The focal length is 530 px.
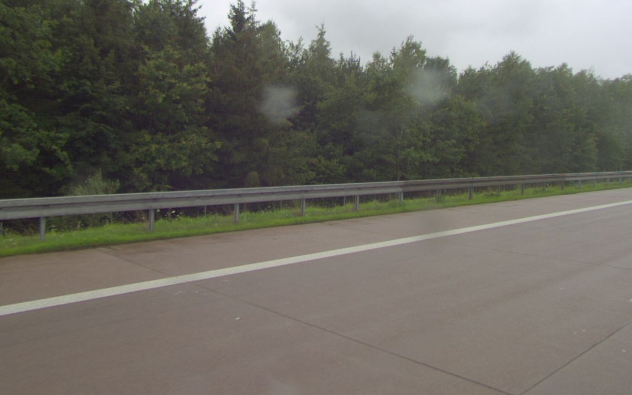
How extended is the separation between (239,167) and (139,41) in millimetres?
8434

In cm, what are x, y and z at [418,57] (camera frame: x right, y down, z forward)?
(784, -1043, 4095)

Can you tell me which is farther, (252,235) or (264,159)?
(264,159)

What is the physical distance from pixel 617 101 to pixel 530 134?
2866cm

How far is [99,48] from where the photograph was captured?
81.1 ft

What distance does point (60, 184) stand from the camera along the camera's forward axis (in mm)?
23363

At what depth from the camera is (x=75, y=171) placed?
23.0 m

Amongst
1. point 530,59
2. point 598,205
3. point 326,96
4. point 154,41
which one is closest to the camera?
point 598,205

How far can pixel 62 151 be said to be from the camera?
20512 millimetres

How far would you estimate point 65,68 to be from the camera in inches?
894

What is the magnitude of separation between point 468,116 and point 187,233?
1531 inches

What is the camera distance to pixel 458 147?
136 feet

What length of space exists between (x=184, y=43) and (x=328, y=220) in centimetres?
2396

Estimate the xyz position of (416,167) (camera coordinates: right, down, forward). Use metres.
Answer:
(7.42, -2.17, 39.95)

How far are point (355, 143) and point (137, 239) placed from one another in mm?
29676

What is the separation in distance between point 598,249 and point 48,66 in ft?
64.4

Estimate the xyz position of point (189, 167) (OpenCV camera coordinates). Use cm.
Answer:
(-599, -138, 2472)

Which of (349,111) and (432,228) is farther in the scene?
(349,111)

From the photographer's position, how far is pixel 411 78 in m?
40.9

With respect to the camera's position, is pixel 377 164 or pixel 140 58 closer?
pixel 140 58

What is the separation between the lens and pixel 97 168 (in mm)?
23256

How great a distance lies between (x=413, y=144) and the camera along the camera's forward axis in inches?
1667

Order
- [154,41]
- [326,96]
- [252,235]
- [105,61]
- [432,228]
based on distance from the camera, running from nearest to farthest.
[252,235] < [432,228] < [105,61] < [154,41] < [326,96]
